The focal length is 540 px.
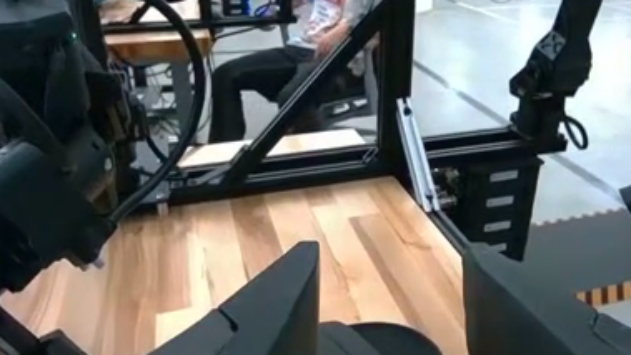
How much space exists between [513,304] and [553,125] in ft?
2.67

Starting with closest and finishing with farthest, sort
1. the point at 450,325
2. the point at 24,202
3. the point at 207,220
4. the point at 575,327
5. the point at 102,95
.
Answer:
the point at 575,327
the point at 24,202
the point at 102,95
the point at 450,325
the point at 207,220

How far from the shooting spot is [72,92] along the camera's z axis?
29.7 centimetres

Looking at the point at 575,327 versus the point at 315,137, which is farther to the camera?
the point at 315,137

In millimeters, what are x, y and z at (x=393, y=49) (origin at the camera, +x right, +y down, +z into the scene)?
(101, -164, 686)

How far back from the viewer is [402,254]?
0.60 m

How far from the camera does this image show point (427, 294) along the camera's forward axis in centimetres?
53.1

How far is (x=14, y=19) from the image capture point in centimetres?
28.3

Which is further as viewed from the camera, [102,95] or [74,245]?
[102,95]

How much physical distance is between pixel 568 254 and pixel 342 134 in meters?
1.55

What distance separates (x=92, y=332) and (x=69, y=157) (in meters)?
0.27

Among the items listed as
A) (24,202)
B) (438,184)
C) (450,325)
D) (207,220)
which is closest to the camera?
(24,202)

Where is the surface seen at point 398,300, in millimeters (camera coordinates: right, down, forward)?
(82, 121, 525)

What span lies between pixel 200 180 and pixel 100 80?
0.40 metres

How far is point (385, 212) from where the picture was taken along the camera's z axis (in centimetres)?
67.6

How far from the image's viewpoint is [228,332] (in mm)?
69

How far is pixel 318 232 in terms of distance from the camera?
641 mm

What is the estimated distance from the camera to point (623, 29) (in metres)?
5.08

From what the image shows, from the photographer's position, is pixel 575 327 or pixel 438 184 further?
pixel 438 184

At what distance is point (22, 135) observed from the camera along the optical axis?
27.2 cm

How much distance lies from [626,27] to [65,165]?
5.96m

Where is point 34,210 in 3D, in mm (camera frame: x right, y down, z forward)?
(-130, 15, 258)

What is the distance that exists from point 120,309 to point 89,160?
0.28 metres
